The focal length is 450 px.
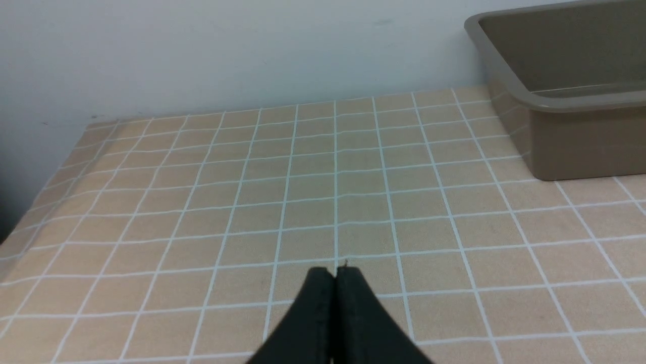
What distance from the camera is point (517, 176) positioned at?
16.02 inches

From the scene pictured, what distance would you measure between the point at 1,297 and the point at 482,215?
0.389 m

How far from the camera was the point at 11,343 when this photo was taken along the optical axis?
0.322 m

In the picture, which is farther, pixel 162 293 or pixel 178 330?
pixel 162 293

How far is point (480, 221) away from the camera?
365mm

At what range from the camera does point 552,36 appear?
1.592ft

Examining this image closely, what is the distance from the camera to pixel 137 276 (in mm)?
361

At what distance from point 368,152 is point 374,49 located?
5.79 inches

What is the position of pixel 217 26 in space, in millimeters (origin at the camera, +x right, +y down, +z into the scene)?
(-125, -187, 529)

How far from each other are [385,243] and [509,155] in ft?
0.545

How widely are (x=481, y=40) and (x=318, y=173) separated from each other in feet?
0.656

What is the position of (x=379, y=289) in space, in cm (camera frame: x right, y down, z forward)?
(3.8, 7.2, 32.2)

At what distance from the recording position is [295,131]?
0.522 metres

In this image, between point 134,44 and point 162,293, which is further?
point 134,44

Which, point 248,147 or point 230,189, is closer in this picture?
point 230,189

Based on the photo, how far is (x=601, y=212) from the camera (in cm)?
35.8

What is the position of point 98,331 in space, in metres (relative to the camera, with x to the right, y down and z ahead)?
(-0.159, 0.101, 0.321)

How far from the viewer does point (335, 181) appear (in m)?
0.434

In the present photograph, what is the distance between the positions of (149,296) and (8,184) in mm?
485

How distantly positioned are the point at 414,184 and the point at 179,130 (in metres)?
0.303

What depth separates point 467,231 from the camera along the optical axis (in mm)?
359

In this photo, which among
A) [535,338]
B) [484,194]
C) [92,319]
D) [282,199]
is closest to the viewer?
[535,338]

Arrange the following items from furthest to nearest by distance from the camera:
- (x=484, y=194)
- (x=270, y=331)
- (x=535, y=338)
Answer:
(x=484, y=194)
(x=270, y=331)
(x=535, y=338)
